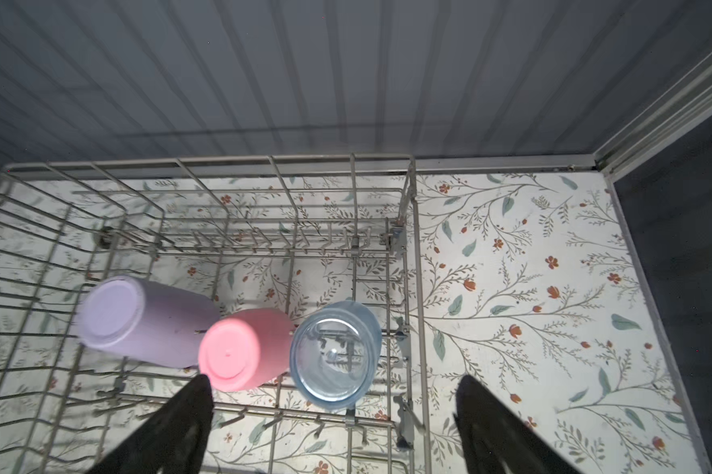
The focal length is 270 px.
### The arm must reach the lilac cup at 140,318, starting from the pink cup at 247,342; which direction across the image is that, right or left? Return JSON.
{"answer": "left"}

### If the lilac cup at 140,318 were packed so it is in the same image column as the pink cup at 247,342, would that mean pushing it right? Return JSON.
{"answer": "yes"}

